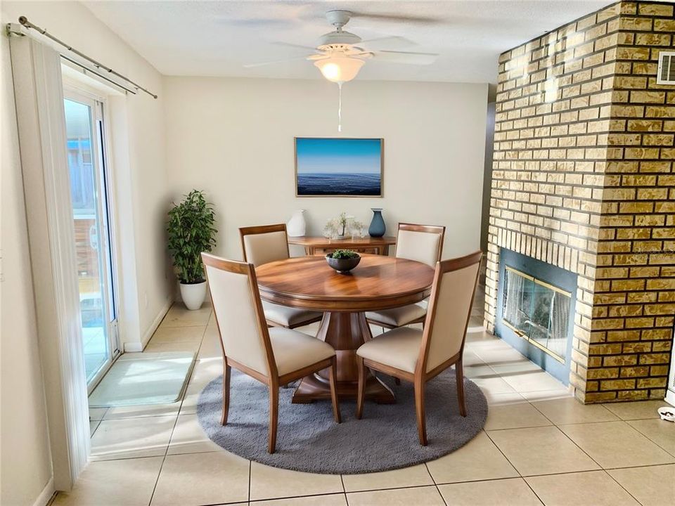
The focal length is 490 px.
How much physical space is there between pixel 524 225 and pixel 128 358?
10.5 ft

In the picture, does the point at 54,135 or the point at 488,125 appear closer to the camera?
the point at 54,135

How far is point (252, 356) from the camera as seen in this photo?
252 cm

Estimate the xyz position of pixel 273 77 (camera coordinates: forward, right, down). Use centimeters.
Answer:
(508, -67, -182)

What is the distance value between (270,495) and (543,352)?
7.51ft

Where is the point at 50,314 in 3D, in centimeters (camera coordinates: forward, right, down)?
(213, -125, 27)

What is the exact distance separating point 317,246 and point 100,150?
6.99 ft

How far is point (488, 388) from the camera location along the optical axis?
3271 mm

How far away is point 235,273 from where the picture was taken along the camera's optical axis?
237 cm

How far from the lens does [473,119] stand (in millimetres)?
5453

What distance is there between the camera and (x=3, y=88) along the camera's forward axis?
1887mm

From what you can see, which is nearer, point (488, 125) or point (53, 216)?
point (53, 216)

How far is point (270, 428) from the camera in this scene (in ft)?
8.14

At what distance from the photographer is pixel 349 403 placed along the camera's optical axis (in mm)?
3045

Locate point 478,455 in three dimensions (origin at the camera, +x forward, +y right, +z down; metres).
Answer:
(2.51, 0.72, 1.03)

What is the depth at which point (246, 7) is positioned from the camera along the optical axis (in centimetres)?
284

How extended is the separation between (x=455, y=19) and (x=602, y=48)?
866 mm

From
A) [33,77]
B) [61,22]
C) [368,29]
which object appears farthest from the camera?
[368,29]

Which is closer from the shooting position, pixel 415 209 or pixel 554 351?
pixel 554 351

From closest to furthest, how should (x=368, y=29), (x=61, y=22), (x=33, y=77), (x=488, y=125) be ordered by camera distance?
(x=33, y=77), (x=61, y=22), (x=368, y=29), (x=488, y=125)

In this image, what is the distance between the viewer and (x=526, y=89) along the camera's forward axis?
369 cm

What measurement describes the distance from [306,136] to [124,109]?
204cm

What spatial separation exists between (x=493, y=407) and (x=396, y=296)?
101 centimetres
